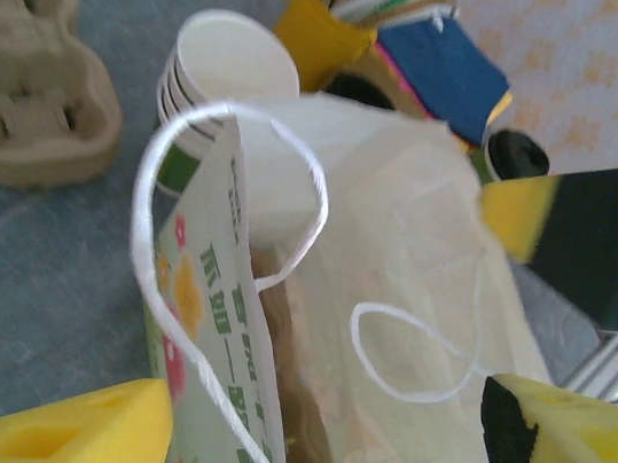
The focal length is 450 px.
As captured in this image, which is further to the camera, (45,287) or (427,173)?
(45,287)

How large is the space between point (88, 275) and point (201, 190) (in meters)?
0.20

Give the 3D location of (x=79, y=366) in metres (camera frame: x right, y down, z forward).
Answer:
(-0.174, 0.103, 0.344)

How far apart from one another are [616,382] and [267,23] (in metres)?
0.72

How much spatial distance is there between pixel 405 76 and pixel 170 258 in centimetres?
39.5

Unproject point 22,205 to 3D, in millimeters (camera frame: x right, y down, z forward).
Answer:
(-229, -21, 362)

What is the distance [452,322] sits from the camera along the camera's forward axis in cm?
24.0

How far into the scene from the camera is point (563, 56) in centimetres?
68.1

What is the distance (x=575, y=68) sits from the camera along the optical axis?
2.204ft

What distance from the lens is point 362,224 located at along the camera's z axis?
28.4 cm

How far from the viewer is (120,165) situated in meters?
0.41

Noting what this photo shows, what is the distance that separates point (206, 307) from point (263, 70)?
0.18 metres

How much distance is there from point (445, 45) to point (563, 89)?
219 millimetres

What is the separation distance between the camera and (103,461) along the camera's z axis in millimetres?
70

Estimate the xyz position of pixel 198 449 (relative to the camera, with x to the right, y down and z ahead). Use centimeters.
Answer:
(-6.2, 12.4, 25.5)

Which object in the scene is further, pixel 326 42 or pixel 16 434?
pixel 326 42

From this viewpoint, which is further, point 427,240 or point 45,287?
point 45,287

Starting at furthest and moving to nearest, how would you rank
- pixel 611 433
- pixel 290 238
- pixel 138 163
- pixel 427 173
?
pixel 138 163, pixel 290 238, pixel 427 173, pixel 611 433

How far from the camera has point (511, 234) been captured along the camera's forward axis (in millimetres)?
172

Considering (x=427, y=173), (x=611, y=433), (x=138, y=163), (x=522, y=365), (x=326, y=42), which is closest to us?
(x=611, y=433)

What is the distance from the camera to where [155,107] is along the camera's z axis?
0.45m

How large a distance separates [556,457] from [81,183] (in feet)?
1.33

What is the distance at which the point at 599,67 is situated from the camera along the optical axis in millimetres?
647
